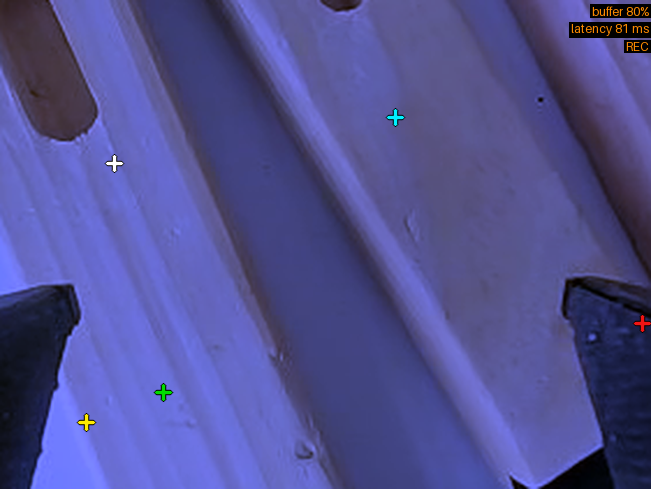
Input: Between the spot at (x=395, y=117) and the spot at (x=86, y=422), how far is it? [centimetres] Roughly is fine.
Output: 8
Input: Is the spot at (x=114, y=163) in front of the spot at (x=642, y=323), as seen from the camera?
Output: no
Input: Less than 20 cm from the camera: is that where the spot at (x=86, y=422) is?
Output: yes
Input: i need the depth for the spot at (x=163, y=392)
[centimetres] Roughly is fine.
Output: 12
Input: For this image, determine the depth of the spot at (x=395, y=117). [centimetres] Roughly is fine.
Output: 13
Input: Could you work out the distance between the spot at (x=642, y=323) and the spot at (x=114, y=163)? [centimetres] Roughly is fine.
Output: 9
